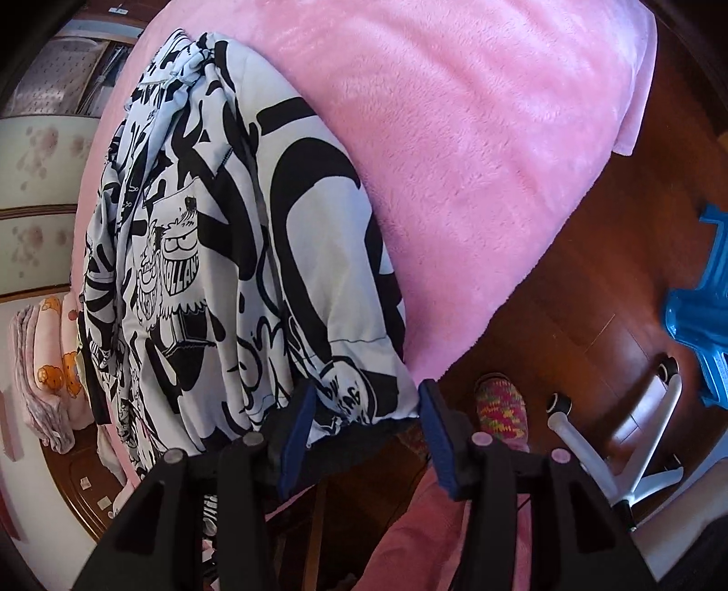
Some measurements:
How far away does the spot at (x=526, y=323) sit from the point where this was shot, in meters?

0.515 m.

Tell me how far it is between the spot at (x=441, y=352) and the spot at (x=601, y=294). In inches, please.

22.5 in.

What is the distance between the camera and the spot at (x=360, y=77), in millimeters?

82 mm.

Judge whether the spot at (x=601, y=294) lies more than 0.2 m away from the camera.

Yes.

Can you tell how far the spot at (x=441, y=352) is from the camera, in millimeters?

119 mm.

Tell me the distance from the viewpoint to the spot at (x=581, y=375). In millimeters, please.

469 mm.

